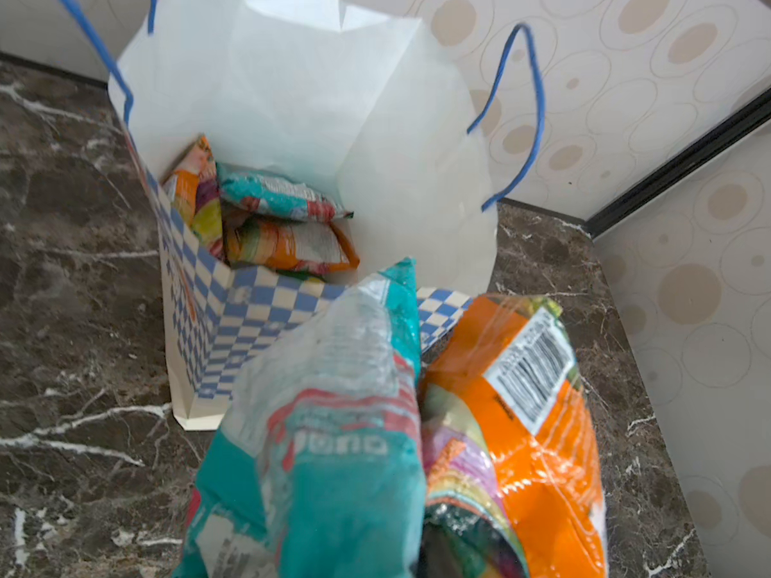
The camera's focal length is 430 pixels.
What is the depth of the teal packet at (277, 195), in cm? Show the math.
Physical span ≈ 12.6 cm
Opposite edges: (220, 183), (343, 209)
Span in the image = √((343 - 220)² + (209 - 183)²) = 126 px
Depth = focal length · physical span / span in the image = 430 · 12.6 / 126 = 43.0 cm
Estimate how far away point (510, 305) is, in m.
0.122
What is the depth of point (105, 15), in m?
0.492
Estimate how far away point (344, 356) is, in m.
0.086
